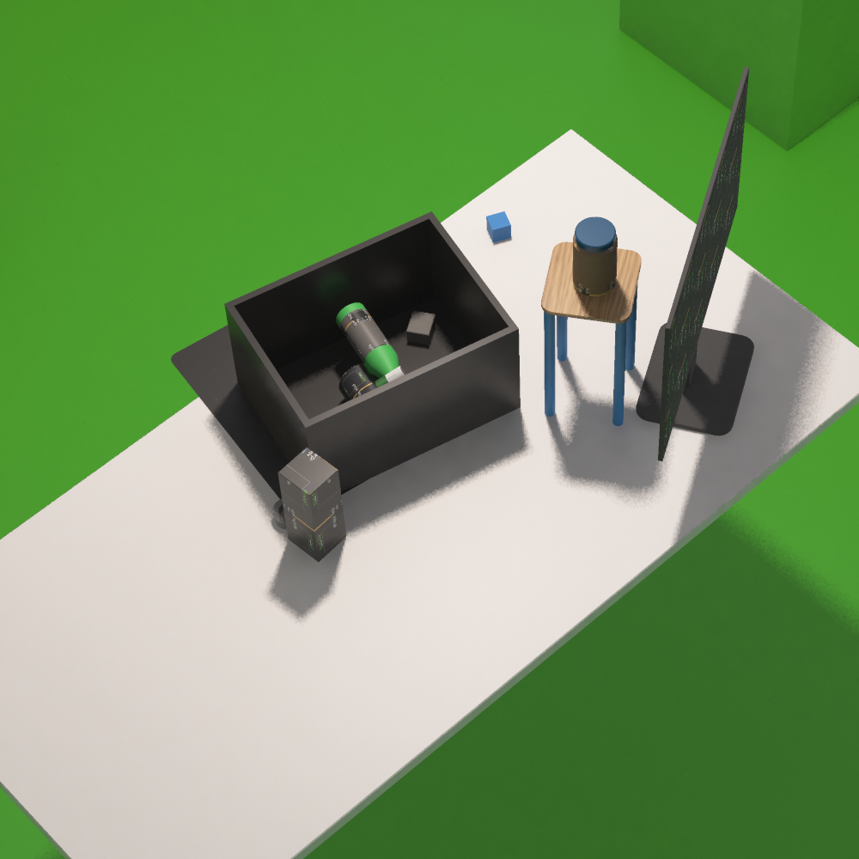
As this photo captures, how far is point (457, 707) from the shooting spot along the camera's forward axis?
407.5 cm

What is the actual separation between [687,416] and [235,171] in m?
1.90

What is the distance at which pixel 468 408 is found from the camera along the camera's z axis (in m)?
4.34

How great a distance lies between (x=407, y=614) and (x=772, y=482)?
1431mm

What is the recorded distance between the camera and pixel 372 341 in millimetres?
4357

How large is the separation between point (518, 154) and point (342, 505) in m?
1.95

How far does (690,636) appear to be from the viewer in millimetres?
5165

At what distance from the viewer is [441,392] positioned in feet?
13.99

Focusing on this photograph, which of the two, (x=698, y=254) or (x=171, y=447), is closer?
(x=698, y=254)

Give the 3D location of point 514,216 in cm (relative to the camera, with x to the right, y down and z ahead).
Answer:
(15.7, -39.2, 467.5)

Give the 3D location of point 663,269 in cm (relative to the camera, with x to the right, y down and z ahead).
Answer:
(42.1, -28.8, 458.7)

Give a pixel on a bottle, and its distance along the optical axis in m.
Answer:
(367, 339), 4.361 m

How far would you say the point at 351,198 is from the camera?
5892 millimetres

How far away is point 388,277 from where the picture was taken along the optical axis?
4.45m

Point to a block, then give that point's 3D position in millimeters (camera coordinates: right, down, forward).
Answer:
[421, 327], at (-14, -179, 4489)

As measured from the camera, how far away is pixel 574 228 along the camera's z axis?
4.65 m

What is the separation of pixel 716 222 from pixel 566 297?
0.28 m

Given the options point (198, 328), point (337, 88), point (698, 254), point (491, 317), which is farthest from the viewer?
point (337, 88)

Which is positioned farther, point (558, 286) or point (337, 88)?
point (337, 88)
